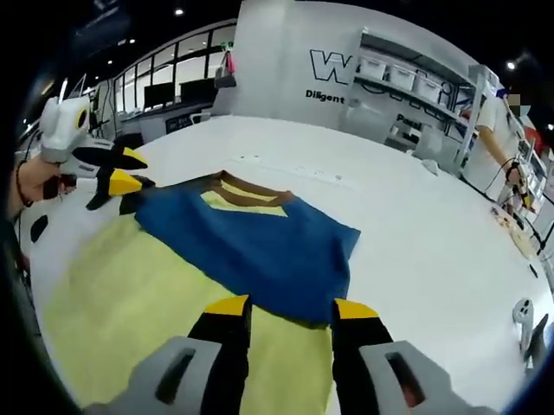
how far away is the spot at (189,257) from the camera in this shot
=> ~17.7 cm
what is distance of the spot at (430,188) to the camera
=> ~44.5 cm
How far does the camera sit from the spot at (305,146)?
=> ~52.7 cm
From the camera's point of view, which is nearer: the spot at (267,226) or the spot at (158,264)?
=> the spot at (158,264)
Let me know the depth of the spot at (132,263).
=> ~15.5 cm
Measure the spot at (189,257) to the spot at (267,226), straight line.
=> ~10.3 cm
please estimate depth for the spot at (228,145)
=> ~47.5 cm
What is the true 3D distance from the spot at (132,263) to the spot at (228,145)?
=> ~41.2 cm
